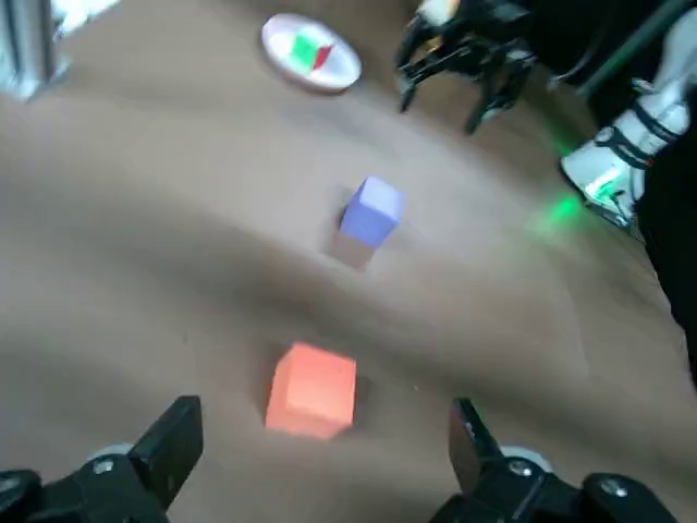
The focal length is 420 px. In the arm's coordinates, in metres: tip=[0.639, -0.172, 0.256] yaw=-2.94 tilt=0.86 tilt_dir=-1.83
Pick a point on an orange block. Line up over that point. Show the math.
Orange block: at (313, 391)
Going straight down, the gripper lands at: (203, 490)
Gap right in the picture ≈ 0.069 m
Gap up in the picture ≈ 0.076 m
Picture right, in the arm's axes = (cos(yaw), sin(yaw)) = (cos(-2.94), sin(-2.94)) = (-0.980, -0.200)
Picture up, in the arm's axes = (-sin(yaw), cos(yaw)) = (0.200, -0.980)
Move = gap right × picture right + gap up × picture up = 0.069 × (-0.980, -0.200) + 0.076 × (0.200, -0.980) = (-0.052, -0.088) m
Target = tip + move = (0.639, -0.172) + (-0.052, -0.088) = (0.587, -0.260) m
Length of the move = √((-0.052)² + (-0.088)²) = 0.102 m
Lined up before moving (within 0.02 m)? 0.102 ≥ 0.02, so no
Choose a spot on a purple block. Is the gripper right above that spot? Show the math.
Purple block: at (374, 211)
Going straight down, the gripper lands at: (203, 490)
Gap right in the picture ≈ 0.139 m
Gap up in the picture ≈ 0.320 m
Picture right, in the arm's axes = (cos(yaw), sin(yaw)) = (cos(-2.94), sin(-2.94)) = (-0.980, -0.200)
Picture up, in the arm's axes = (-sin(yaw), cos(yaw)) = (0.200, -0.980)
Move = gap right × picture right + gap up × picture up = 0.139 × (-0.980, -0.200) + 0.320 × (0.200, -0.980) = (-0.072, -0.341) m
Target = tip + move = (0.639, -0.172) + (-0.072, -0.341) = (0.567, -0.513) m
Length of the move = √((-0.072)² + (-0.341)²) = 0.349 m
Lined up (within 0.02 m)? 0.349 ≥ 0.02, so no
